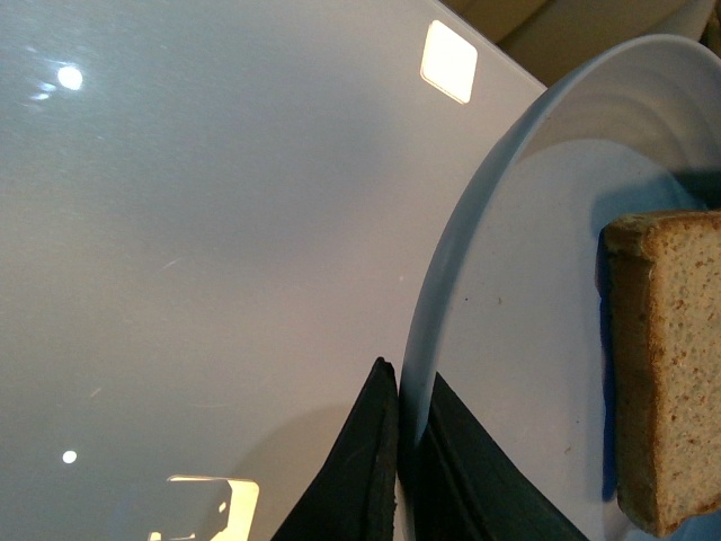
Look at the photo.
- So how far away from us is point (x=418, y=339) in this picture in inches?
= 3.4
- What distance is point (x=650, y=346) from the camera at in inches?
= 5.4
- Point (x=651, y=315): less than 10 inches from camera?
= yes
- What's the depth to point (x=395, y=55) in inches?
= 17.7
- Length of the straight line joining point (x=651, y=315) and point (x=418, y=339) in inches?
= 3.7
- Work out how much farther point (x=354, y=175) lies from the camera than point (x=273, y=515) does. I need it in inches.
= 2.9
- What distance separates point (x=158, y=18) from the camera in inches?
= 12.8
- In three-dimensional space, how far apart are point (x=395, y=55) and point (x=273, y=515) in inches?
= 16.9
